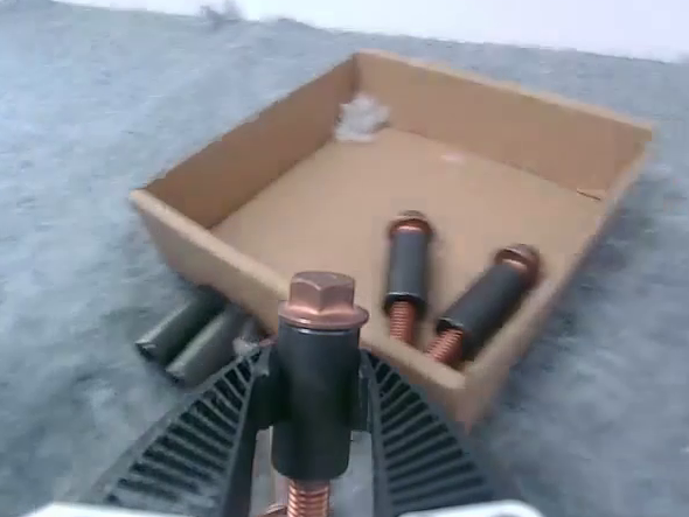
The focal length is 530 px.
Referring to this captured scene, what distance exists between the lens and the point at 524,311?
0.159 metres

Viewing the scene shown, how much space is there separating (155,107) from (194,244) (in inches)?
8.11

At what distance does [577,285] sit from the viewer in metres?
0.212

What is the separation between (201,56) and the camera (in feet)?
1.366

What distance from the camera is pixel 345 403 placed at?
11.7 cm

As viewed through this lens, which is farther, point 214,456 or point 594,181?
point 594,181

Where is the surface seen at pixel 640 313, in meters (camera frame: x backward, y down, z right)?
(-0.200, 0.021, 0.112)

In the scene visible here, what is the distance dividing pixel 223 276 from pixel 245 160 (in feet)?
0.280

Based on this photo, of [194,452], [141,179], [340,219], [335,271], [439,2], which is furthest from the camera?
[439,2]

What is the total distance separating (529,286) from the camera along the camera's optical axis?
0.201m

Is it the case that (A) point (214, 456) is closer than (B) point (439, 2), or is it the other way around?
(A) point (214, 456)

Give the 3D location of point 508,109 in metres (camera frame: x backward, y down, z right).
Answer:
(-0.248, -0.071, 0.077)

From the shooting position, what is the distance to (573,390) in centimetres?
17.9

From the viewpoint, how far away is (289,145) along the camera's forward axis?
10.83 inches

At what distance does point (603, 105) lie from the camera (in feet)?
1.011

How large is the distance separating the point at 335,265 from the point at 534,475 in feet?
0.369

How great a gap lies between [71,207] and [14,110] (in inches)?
6.10

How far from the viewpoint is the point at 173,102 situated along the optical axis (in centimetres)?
36.3

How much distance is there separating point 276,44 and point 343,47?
5.6 cm

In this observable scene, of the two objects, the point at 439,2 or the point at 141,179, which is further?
the point at 439,2

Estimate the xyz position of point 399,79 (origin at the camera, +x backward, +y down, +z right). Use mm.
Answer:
(-277, -94, 29)

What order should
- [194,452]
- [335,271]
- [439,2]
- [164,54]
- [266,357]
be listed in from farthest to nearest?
[164,54] → [439,2] → [335,271] → [266,357] → [194,452]

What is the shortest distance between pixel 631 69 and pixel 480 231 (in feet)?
0.625
